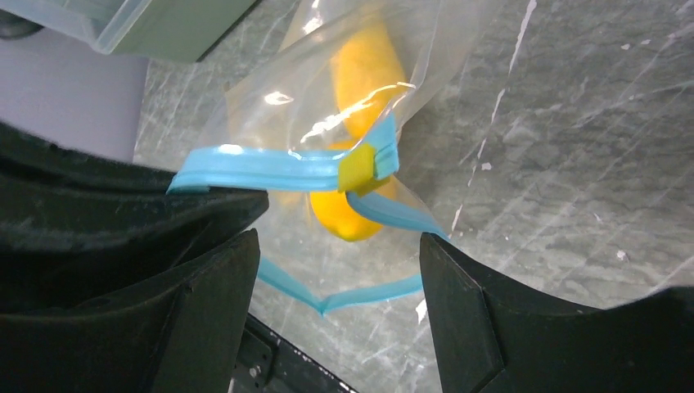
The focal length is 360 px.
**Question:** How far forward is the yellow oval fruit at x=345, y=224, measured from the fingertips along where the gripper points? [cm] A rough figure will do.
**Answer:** 6

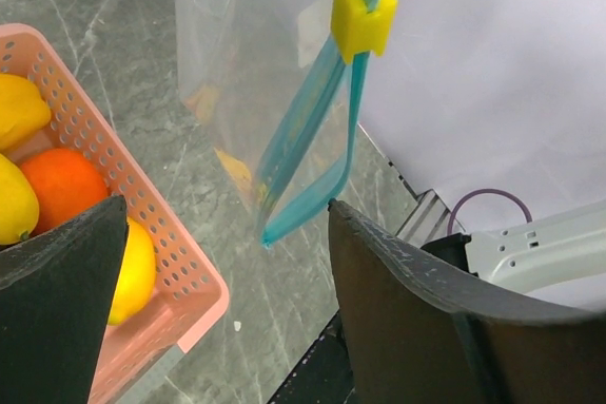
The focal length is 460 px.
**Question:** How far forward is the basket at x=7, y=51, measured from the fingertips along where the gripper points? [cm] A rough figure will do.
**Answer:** 23

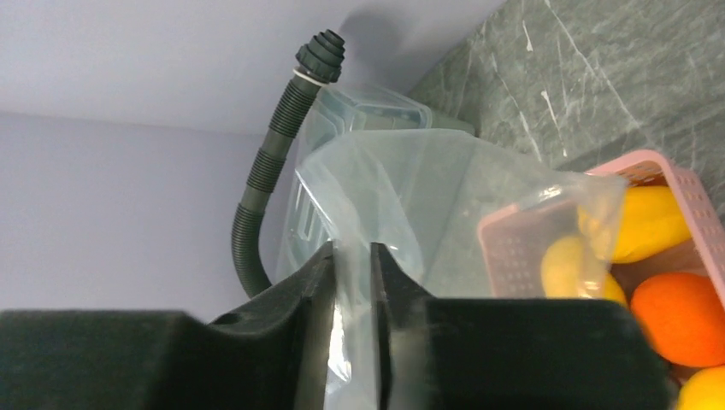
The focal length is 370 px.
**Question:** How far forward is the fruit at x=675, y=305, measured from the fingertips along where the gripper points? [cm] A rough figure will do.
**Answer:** 5

